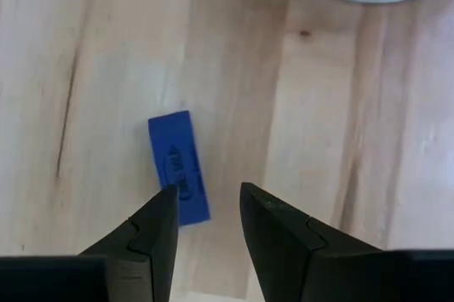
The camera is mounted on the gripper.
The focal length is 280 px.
<question>The blue eraser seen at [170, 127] — how far ahead of the fingertips along the approach axis?</question>
<answer>about 1.6 centimeters</answer>
<question>What's the planar correction from the current tool axis to the blue eraser?</question>
<answer>left by 1.7 centimeters and up by 2.5 centimeters</answer>
